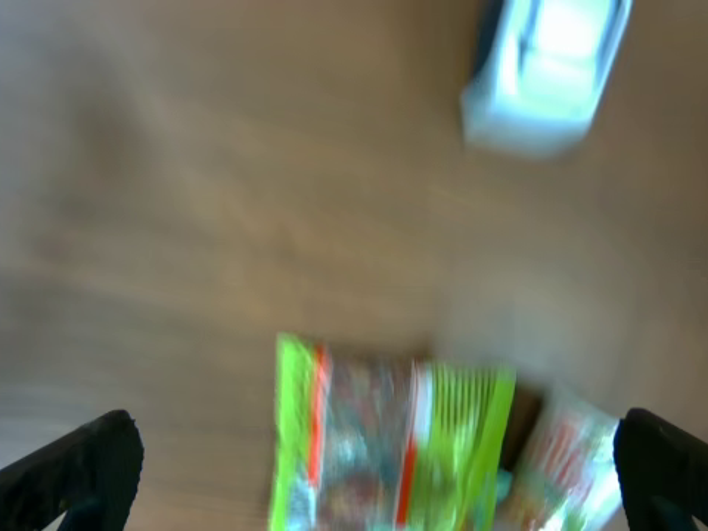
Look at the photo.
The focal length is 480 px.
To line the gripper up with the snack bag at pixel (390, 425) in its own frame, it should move 1 centimetre right and 20 centimetres down.
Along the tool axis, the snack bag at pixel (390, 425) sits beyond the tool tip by 20 centimetres.
